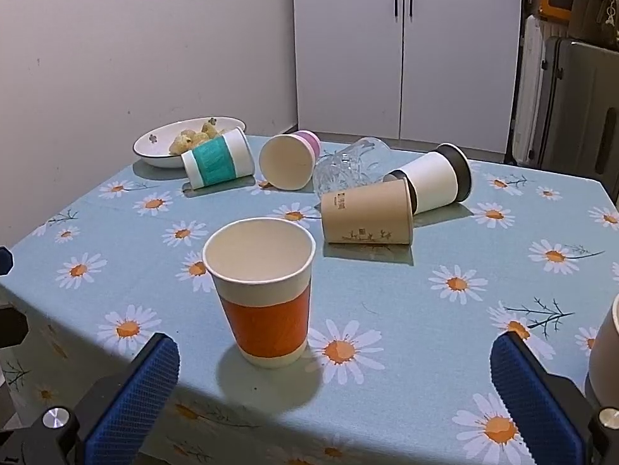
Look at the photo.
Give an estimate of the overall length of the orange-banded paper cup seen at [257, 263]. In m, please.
0.105
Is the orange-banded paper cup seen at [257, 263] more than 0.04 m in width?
Yes
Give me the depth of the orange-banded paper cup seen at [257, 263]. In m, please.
0.279
